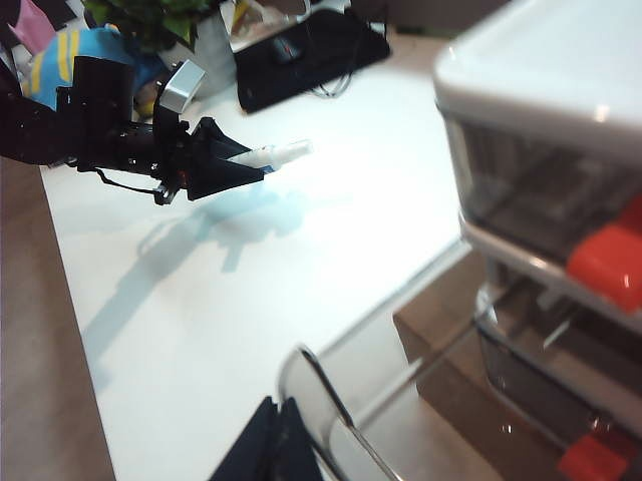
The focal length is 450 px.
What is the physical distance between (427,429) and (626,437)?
17.4 cm

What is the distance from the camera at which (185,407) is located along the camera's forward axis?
0.39 meters

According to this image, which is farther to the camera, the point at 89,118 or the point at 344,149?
the point at 344,149

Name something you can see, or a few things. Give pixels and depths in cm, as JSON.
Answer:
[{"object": "black bag", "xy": [310, 55], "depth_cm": 86.3}, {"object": "plant", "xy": [159, 15], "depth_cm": 82.3}]

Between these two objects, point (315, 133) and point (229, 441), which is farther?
point (315, 133)

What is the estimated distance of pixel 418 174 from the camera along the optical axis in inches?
20.99

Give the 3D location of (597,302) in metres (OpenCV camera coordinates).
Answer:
(0.072, 0.017, 0.122)

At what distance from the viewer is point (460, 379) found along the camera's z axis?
0.24m

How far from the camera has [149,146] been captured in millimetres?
494

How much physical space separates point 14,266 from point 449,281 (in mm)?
2854

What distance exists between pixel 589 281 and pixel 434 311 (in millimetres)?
168

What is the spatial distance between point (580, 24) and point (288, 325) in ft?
1.15

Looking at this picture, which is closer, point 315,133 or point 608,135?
point 608,135

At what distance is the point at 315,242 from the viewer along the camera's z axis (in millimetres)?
503

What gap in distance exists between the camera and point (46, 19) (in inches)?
63.26

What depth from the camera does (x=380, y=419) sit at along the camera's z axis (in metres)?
0.33

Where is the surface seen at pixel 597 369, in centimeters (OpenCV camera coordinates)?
(9.4, 4.5, 15.9)

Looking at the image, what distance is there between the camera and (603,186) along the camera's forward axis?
0.10 m
